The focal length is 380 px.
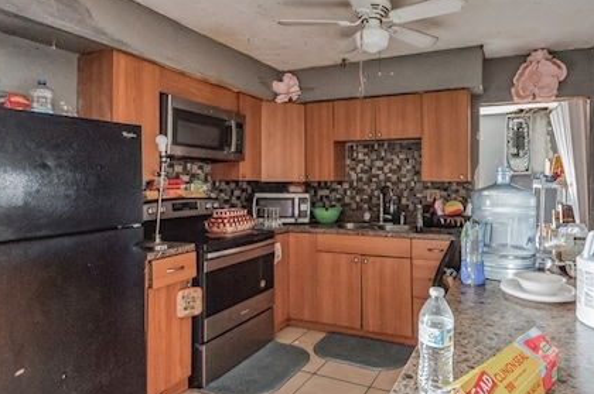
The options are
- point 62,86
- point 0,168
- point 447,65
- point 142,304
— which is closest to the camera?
point 0,168

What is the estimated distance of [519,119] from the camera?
12.6ft

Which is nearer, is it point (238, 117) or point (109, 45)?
point (109, 45)

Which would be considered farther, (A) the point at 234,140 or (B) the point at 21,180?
(A) the point at 234,140

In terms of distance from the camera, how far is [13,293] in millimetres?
1572

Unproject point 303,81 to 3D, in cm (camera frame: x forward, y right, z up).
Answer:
(359, 9, 112)

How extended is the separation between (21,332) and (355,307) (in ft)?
6.92

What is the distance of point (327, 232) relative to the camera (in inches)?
123

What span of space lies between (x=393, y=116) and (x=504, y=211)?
1.53 meters

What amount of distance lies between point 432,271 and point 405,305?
0.34 metres

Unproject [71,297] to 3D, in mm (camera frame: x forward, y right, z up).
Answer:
(1733, -918, -412)

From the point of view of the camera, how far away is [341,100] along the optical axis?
344 cm

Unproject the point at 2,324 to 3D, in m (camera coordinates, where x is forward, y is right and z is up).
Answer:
(1.55, -1.05, -0.46)

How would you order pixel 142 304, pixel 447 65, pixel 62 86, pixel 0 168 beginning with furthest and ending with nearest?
1. pixel 447 65
2. pixel 62 86
3. pixel 142 304
4. pixel 0 168

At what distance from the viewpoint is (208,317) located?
2.47m

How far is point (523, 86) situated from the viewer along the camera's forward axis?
2.83 metres

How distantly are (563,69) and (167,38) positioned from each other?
296 centimetres

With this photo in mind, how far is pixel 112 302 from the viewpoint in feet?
6.17

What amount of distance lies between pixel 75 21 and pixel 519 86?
3.07m

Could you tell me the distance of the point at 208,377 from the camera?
2459mm

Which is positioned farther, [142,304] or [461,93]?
[461,93]

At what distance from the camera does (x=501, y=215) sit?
193cm

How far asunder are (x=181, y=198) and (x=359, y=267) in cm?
146
